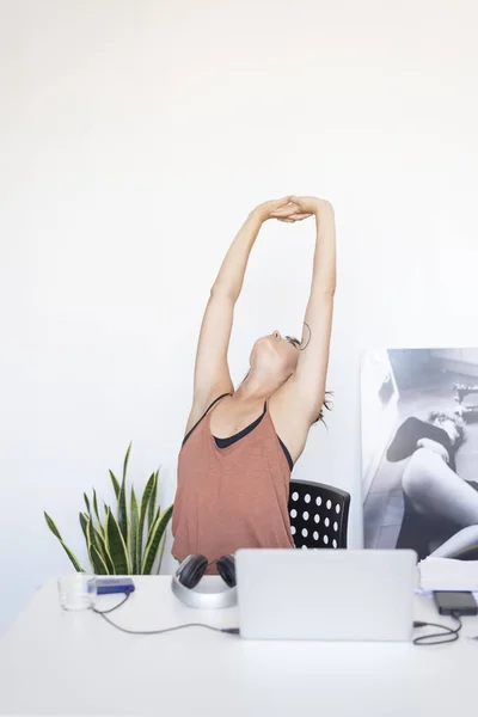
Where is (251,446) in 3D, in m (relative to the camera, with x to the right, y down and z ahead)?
(0.04, 0.27, 2.43)

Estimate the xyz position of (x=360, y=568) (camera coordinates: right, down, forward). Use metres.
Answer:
(0.23, 0.40, 1.55)

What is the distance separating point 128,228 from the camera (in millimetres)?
3607

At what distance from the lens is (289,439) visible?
2500 mm

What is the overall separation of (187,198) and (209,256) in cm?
28

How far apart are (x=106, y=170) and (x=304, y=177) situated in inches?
35.0

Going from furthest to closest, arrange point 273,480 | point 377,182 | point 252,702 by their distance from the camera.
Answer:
1. point 377,182
2. point 273,480
3. point 252,702

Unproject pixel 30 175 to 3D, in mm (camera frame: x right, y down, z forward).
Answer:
(-953, -838, 3668)

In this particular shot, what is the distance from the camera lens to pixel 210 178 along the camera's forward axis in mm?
3570

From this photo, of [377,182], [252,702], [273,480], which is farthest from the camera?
[377,182]

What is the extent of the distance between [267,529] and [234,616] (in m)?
0.60

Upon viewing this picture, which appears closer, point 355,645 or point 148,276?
point 355,645

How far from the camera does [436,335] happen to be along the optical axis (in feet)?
11.3

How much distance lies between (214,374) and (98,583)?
964mm

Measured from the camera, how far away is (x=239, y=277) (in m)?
2.81

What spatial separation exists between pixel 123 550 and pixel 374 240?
168 centimetres

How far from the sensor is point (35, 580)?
3.64 metres

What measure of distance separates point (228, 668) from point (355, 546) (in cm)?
212

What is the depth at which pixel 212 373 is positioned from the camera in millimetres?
2744

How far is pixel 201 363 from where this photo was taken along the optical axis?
276 cm

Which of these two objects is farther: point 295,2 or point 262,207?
point 295,2

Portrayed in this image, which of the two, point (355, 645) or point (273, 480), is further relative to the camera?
point (273, 480)

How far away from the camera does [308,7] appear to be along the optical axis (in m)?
3.53
